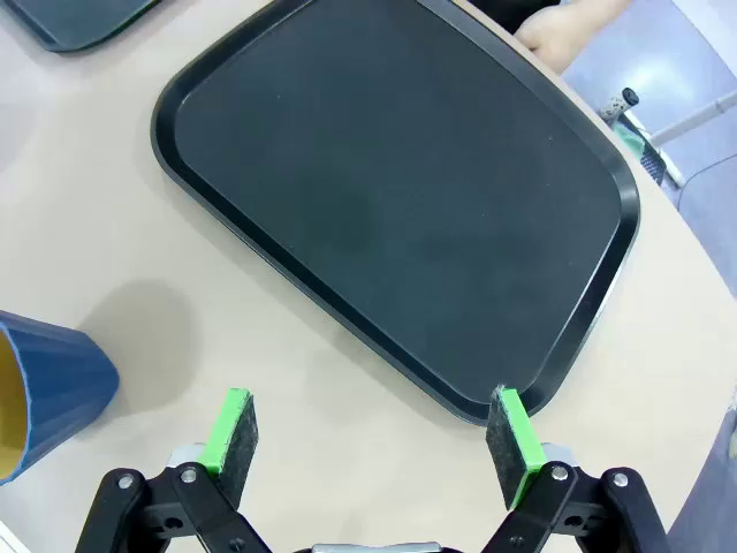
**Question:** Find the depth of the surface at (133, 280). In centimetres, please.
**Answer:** Roughly 23.9 cm

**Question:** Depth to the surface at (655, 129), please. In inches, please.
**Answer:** Roughly 59.5 in

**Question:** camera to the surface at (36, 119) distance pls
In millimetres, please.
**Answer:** Roughly 232 mm

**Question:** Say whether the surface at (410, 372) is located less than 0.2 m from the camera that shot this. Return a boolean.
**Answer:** False

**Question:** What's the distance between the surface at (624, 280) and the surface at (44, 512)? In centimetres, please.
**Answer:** Roughly 50.2 cm

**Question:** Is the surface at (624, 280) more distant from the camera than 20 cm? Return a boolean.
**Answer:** True

